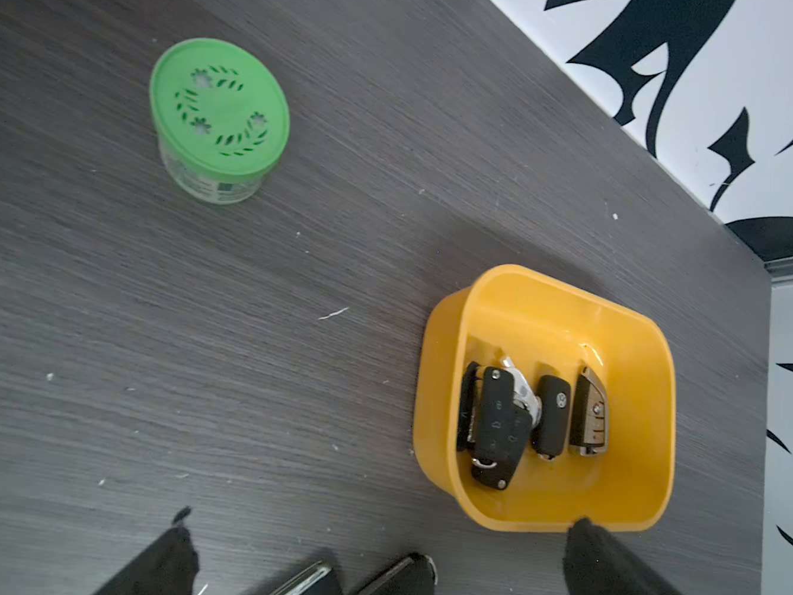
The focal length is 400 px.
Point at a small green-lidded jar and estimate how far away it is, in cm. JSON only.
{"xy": [218, 102], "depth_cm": 20.8}
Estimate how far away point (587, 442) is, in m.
0.363
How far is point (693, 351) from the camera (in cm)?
50.2
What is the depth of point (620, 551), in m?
0.084
